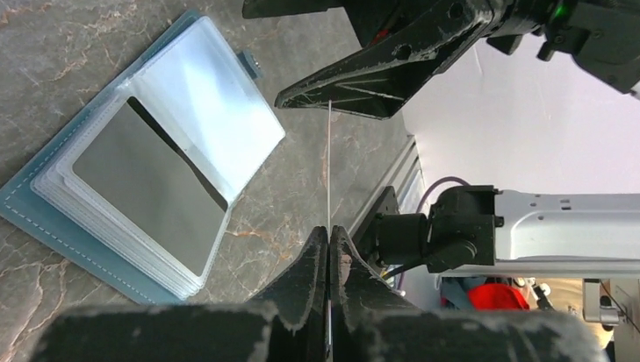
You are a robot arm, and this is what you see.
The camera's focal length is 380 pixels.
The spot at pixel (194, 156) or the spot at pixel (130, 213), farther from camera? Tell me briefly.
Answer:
The spot at pixel (194, 156) is deeper.
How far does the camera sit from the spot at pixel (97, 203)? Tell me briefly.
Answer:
It's about 16.1 cm away.
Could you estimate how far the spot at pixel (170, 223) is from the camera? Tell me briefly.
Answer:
I'd say 19.4 cm.
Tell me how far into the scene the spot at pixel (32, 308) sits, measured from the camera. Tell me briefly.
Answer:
I'd estimate 15.5 cm.
